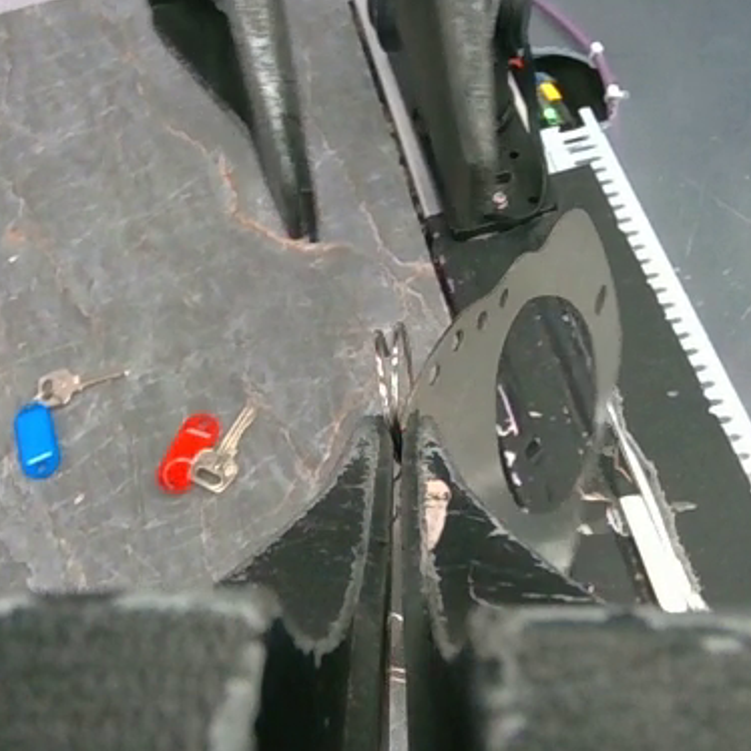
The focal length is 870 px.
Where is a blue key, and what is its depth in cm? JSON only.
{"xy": [37, 434], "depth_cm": 49.0}
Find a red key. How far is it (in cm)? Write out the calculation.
Location: (197, 436)
Edges: (165, 488), (209, 416)
Span in pixels = √((209 - 165)² + (488 - 416)²) = 84 px
Physical span ≈ 4.6 cm
Depth = focal length · physical span / span in pixels = 870 · 4.6 / 84 = 47.6 cm
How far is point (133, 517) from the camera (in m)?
0.463
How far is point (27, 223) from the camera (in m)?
0.589
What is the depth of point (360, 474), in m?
0.116
